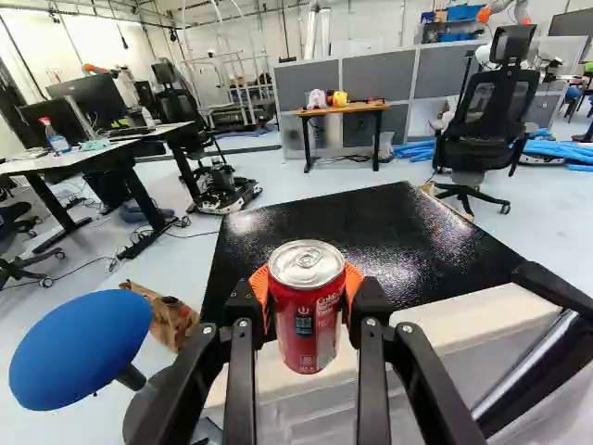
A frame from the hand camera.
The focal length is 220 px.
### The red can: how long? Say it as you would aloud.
twelve centimetres

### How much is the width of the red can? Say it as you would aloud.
five centimetres

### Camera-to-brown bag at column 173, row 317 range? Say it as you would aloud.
ninety-eight centimetres

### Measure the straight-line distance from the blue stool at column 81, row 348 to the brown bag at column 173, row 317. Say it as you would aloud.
fifty-one centimetres

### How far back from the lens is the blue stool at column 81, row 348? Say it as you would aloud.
forty-nine centimetres

